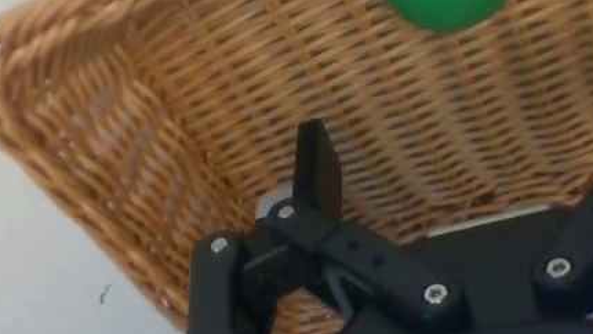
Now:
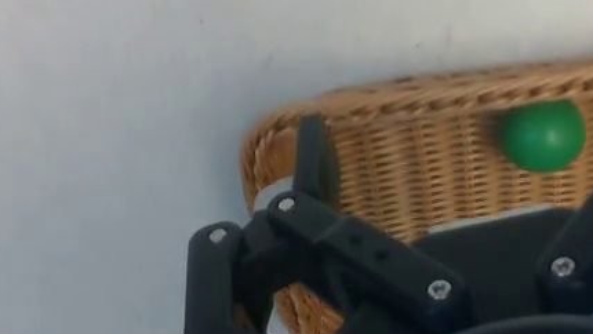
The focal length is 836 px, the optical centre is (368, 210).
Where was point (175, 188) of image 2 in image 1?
[18, 170]
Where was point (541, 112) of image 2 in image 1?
out of view
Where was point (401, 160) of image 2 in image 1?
[278, 61]
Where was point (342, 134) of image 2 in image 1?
[177, 42]
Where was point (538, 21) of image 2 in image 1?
out of view
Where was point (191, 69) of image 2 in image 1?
out of view
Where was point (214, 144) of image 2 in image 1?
hidden
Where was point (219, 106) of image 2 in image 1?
hidden
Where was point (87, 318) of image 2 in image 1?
out of view
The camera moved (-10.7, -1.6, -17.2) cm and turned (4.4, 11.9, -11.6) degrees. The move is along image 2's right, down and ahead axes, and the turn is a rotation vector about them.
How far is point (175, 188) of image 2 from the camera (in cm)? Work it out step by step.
Same point in image 1: (18, 170)
Lens distortion: small
Corrected for the turn = (18, 170) rotated by (-4.4, -11.9, 11.6) degrees = (-195, 137)
Disparity in x = -195 − 175 = -370 px
Pixels from centre = -195 − 368 = -563 px
Depth = (focal length × move right − pixels from centre × move ahead) / disparity = (836 × (-10.7) − (-563) × (-17.2)) / (-370) = (-8945.2 − 9683.6) / (-370) = -18628.8 / (-370) = 50.3 cm
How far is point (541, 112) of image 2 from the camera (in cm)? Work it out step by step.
Same point in image 1: out of view, so can't triangulate
Estimated depth ≈ 42.0 cm
